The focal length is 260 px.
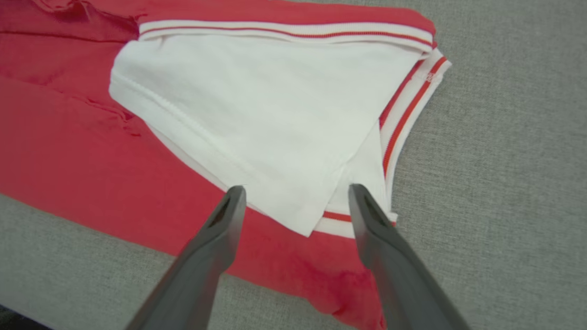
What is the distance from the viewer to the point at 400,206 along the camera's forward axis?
0.151m

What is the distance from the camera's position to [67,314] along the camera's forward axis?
15.6cm

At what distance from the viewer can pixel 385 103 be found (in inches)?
5.74

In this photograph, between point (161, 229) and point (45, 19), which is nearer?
point (161, 229)

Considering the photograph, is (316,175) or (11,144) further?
(11,144)

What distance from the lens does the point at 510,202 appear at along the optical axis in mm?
149

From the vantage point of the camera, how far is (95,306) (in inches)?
6.10

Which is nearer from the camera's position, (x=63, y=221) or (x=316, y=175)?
(x=316, y=175)

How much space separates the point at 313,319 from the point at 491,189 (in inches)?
4.99

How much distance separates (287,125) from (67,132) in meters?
0.153

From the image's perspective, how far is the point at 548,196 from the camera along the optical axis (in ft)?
0.488

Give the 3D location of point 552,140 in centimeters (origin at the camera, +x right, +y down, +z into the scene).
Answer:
(15.7, -1.5, 15.6)

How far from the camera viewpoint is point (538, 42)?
0.572 feet

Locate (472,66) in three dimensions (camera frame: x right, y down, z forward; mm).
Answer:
(116, -64, 170)

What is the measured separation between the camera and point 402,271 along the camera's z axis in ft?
0.225

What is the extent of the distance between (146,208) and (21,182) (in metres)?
0.098

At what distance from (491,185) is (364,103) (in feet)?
0.291

